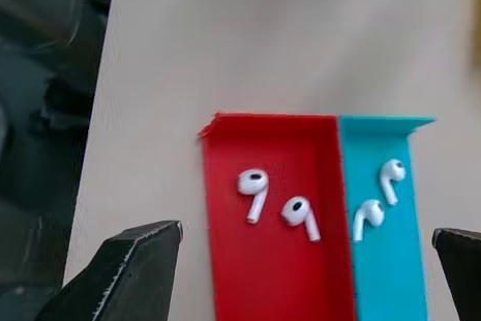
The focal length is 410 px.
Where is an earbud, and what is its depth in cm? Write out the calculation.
Pixel: (252, 180)
Edges: (253, 169), (253, 223)
Apparent span = 223 − 169 = 54 px
Real span ≈ 3.1 cm
Depth = focal length × real span ÷ apparent span = 410 × 3.1 ÷ 54 = 23.5 cm
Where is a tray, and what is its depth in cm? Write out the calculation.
Pixel: (284, 311)
Edges: (211, 255), (349, 244)
Apparent span = √((349 − 211)² + (255 − 244)²) = 138 px
Real span ≈ 8.0 cm
Depth = focal length × real span ÷ apparent span = 410 × 8.0 ÷ 138 = 23.8 cm
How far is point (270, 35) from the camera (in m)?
0.265
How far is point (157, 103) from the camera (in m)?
0.236
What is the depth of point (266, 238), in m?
0.248
